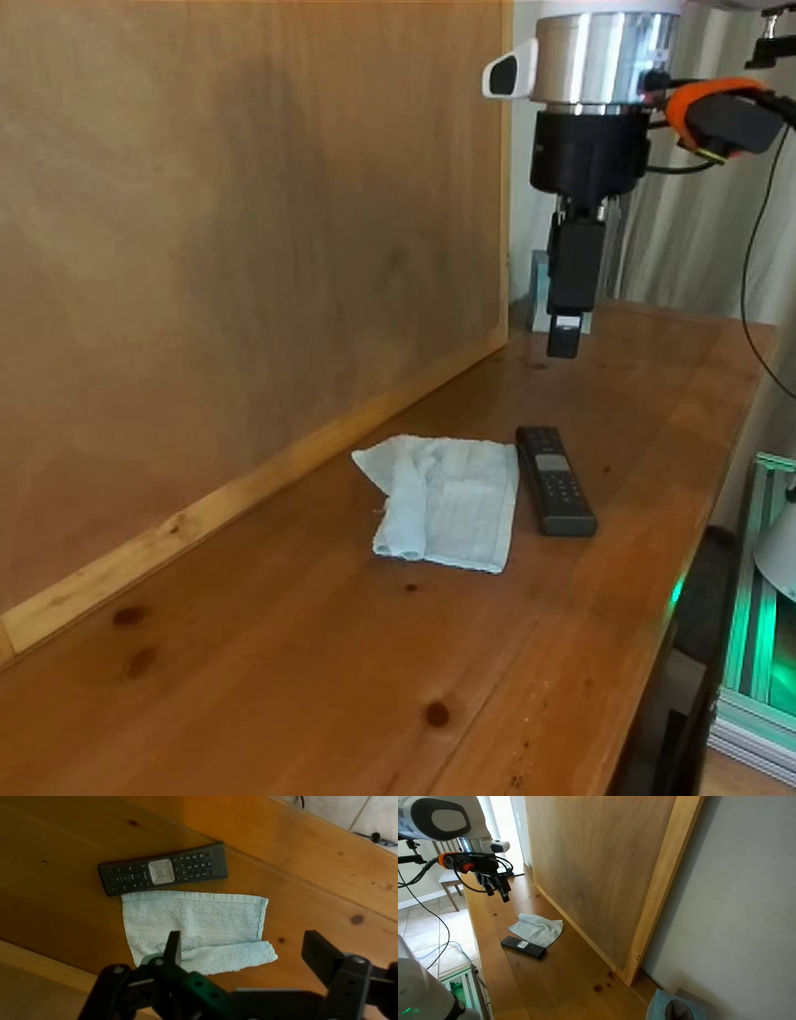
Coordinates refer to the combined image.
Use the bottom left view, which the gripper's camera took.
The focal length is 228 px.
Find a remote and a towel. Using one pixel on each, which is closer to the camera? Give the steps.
Remote: pixel (192, 866), depth ≈ 32.5 cm
Towel: pixel (201, 927), depth ≈ 38.3 cm
Compare the depths: 32.5 < 38.3
Answer: remote
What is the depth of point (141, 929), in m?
0.390
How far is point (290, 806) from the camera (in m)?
0.317
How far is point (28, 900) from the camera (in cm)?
38.3
